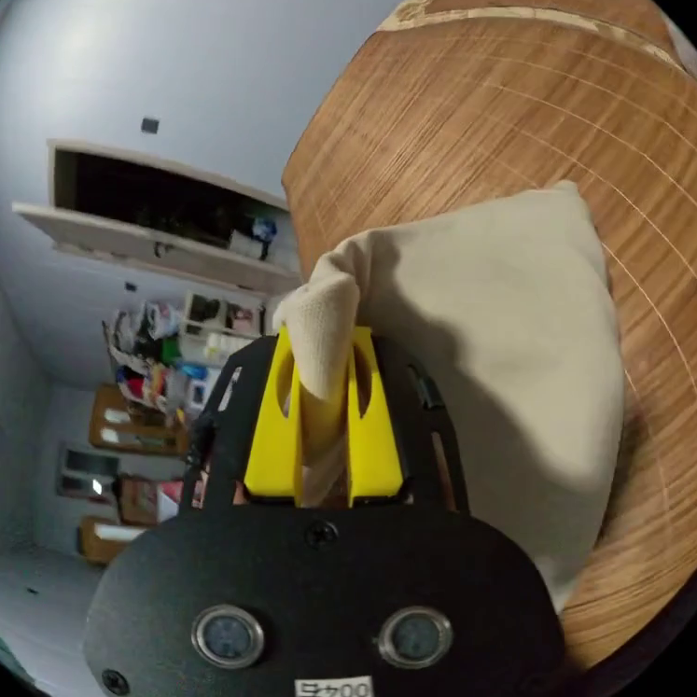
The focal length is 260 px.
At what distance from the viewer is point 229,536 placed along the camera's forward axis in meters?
0.043

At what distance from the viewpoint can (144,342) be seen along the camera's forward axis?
6.446 ft

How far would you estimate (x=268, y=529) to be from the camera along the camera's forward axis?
45 millimetres

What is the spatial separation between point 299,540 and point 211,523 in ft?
0.064

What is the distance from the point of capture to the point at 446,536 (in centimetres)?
4.6

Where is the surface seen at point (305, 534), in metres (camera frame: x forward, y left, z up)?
(0.046, 0.008, -0.039)

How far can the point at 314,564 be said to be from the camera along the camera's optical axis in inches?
1.61

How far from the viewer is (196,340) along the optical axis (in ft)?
7.022

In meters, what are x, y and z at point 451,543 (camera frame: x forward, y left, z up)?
(0.045, -0.023, -0.042)

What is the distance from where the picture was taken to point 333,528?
47 millimetres

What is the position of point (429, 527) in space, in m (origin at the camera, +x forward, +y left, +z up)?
(0.048, -0.018, -0.039)

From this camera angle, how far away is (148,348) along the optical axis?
2.006 meters

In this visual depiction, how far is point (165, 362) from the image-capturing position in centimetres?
205.6

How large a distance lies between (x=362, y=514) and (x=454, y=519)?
0.84 inches
